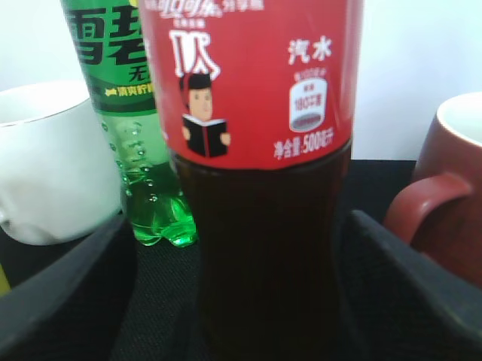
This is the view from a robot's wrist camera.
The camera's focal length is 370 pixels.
Suppose I rotate this shot 90° clockwise to make it portrait. Will the red label at pixel <254, 75> sit lower or higher in the frame than the dark red mug at pixel <440, 222>?
=> higher
After mirroring the image horizontally, which of the two has the smaller x coordinate, the handle at pixel <425, 195> or the red label at pixel <254, 75>?
=> the handle
With fake shallow focus locked on the nearest part of the scene, which of the dark red mug at pixel <440, 222> or the red label at pixel <254, 75> would look crisper?
=> the red label
If the handle at pixel <425, 195> were picked up and set down right beside the red label at pixel <254, 75>, would it have moved mostly toward the camera or away from the camera?
=> toward the camera
